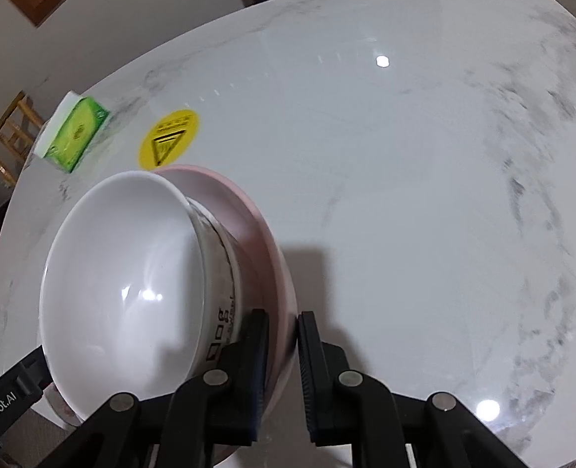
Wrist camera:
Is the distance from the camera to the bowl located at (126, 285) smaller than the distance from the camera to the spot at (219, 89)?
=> yep
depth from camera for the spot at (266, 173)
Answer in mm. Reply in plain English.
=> Depth: 283 mm.
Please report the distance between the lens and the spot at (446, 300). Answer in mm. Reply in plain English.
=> Its depth is about 191 mm.
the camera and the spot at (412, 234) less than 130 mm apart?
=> nope
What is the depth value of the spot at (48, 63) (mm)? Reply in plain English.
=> Close to 891 mm.
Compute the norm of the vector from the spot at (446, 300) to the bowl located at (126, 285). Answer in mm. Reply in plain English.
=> It's about 207 mm.
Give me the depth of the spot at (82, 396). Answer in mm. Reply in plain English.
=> 106 mm from the camera.
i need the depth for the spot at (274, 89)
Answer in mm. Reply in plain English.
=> Somewhere near 330 mm.
